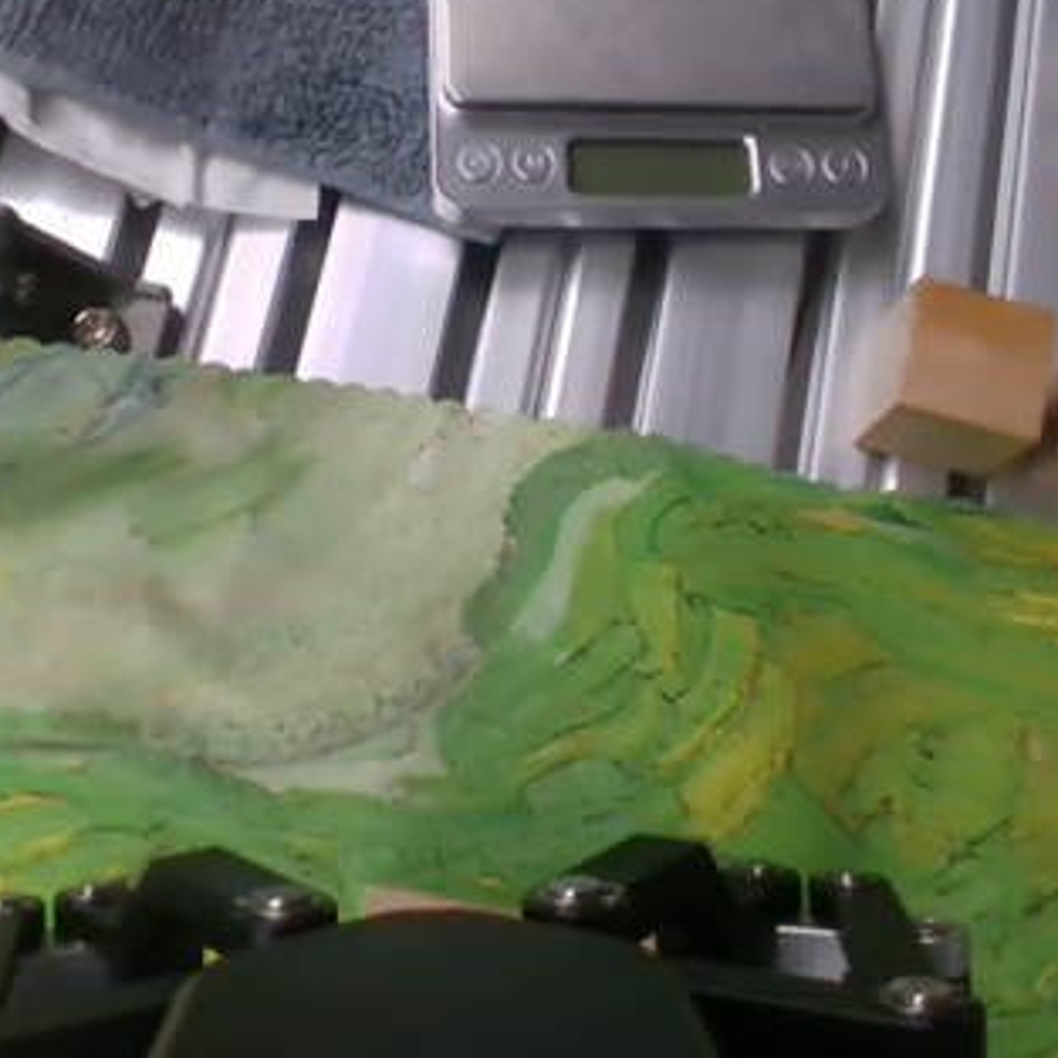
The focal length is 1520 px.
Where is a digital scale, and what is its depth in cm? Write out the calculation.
Position in the image: (654, 38)
Endpoints: (434, 33), (870, 33)
Size in pixels = 870 - 434 = 436 px
Physical size ~ 10.3 cm
Distance = focal length * physical size / size in pixels = 1520 * 10.3 / 436 = 35.9 cm
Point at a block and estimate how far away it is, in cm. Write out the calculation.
Position in the image: (961, 346)
Endpoints: (867, 358), (1045, 398)
Size in pixels = sqrt((1045 - 867)**2 + (398 - 358)**2) = 182 px
Physical size ~ 3.9 cm
Distance = focal length * physical size / size in pixels = 1520 * 3.9 / 182 = 32.6 cm
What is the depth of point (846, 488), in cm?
34.7
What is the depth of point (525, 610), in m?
0.333
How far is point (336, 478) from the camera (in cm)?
33.7
